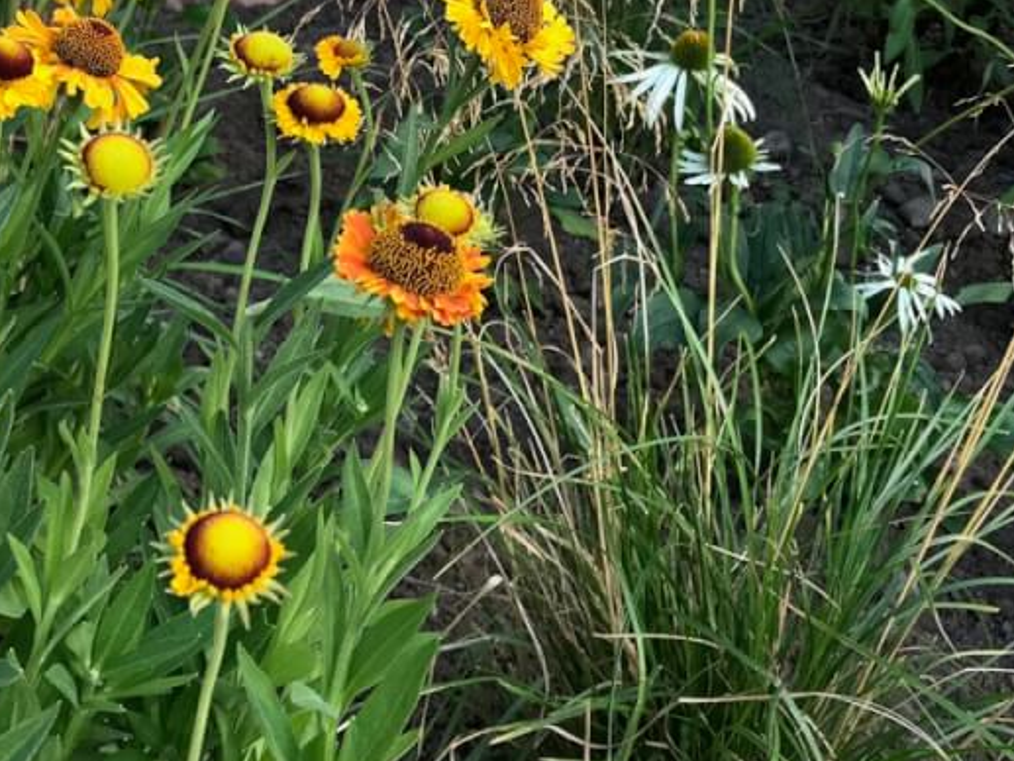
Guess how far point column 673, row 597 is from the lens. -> 39 in.
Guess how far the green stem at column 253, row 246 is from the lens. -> 32 in.
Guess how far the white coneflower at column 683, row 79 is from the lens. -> 48 in.
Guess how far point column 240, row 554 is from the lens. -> 26 in.
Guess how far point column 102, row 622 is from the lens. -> 30 in.
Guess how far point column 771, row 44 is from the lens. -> 65 in.
